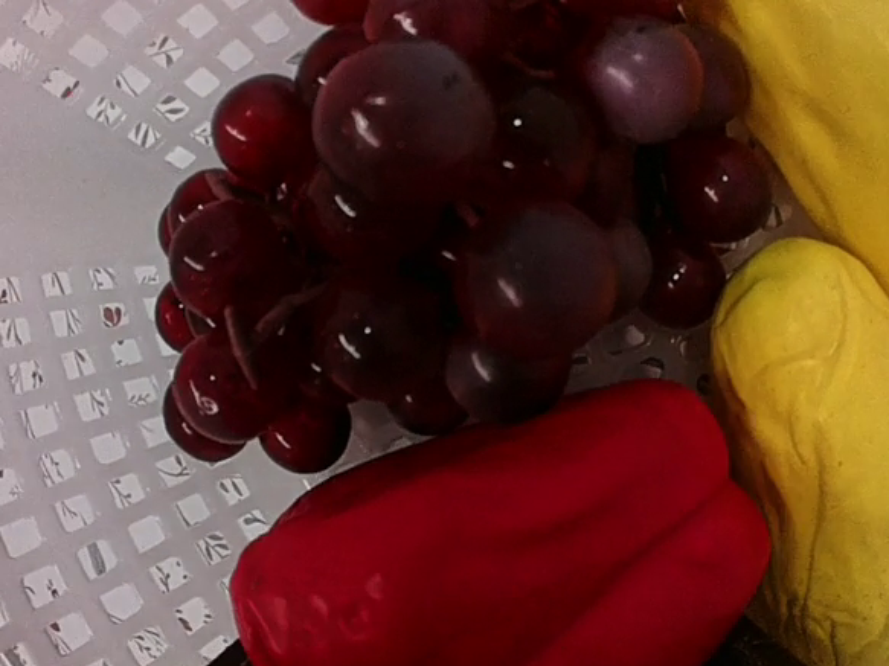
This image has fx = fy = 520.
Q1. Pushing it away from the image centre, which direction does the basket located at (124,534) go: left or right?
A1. left

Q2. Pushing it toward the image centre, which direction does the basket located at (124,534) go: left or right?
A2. right

